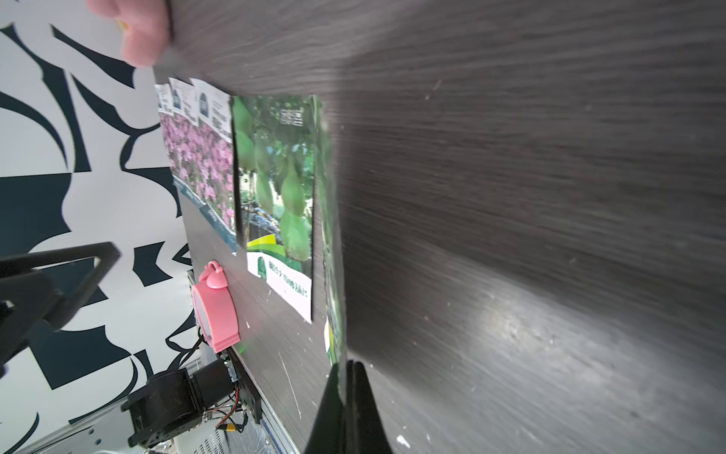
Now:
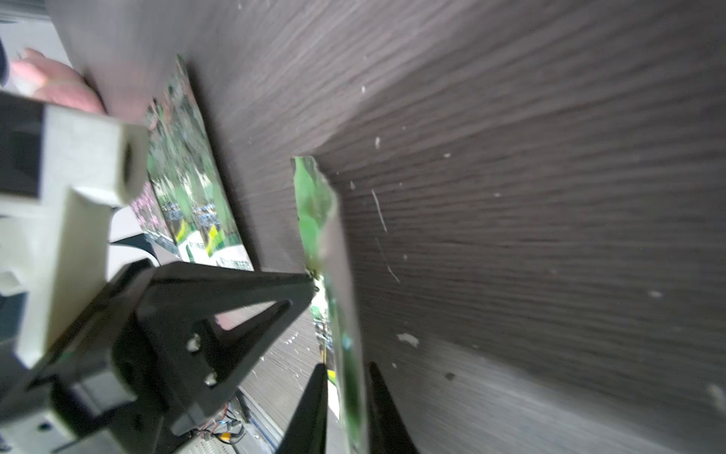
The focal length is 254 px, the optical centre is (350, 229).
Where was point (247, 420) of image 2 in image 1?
[258, 421]
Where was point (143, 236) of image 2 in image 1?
[166, 174]
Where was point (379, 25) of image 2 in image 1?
out of view
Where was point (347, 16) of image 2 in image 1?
out of view
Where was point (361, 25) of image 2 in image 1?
out of view
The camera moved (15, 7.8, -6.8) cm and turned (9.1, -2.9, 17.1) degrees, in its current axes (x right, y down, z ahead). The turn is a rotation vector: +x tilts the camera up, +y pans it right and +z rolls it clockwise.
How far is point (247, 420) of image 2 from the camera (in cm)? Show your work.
In image 1: (258, 421)
Lens distortion: small, but non-square pixels can throw off triangulation
Depth ≈ 45.1 cm
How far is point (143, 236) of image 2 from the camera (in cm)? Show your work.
In image 1: (166, 174)
Lens distortion: small
With the camera's turn undone = (166, 174) rotated by (-9.1, 2.9, -17.1) degrees = (184, 268)
Parallax in x = 184 - 143 = 41 px
Pixels from centre = 184 - 350 = -166 px
Depth = (focal length × move right - pixels from centre × move ahead) / parallax = (254 × 15 - (-166) × (-6.8)) / 41 = (3810 - 1128.8) / 41 = 2681.2 / 41 = 65.4 cm
